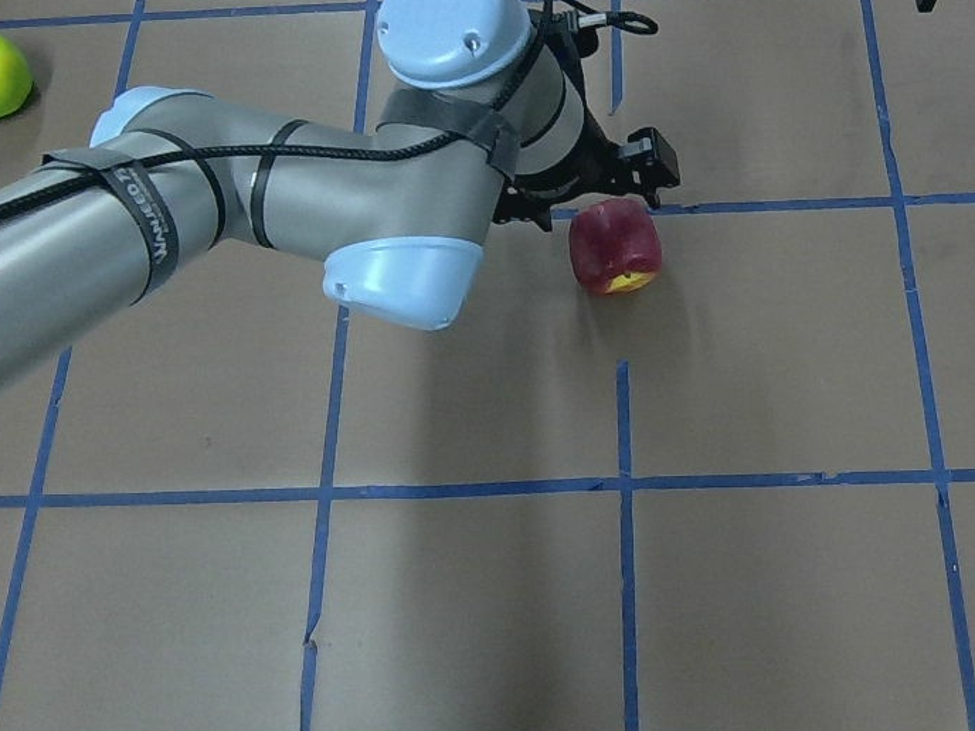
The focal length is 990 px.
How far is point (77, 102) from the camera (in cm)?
96.2
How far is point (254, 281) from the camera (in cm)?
87.4
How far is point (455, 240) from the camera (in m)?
0.516
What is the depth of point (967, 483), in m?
0.773
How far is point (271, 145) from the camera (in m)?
0.523
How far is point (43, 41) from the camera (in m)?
0.997
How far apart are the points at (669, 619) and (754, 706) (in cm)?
8.3
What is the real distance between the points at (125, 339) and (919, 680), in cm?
70.0
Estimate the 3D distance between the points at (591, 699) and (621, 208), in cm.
36.9
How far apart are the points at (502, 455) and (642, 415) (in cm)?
11.8
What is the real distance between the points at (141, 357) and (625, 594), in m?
0.457
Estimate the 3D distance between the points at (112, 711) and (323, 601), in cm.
17.0
